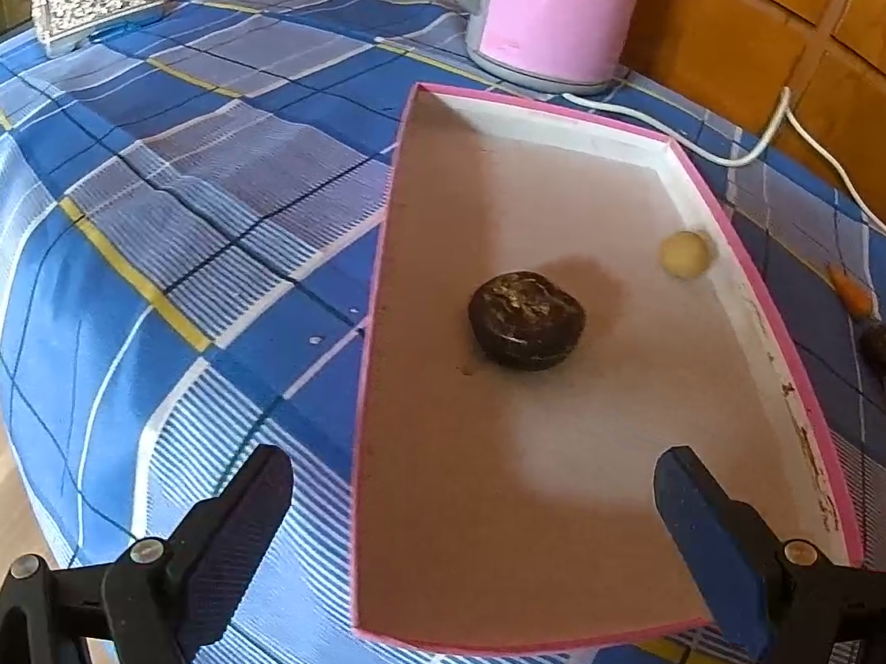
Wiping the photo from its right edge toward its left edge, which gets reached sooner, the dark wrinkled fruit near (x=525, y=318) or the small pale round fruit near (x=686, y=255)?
the small pale round fruit
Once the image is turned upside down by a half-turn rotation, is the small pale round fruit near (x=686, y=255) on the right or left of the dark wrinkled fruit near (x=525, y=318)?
left
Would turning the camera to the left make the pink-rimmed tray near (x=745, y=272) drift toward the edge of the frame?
yes
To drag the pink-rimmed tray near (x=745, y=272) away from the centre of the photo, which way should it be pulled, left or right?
right
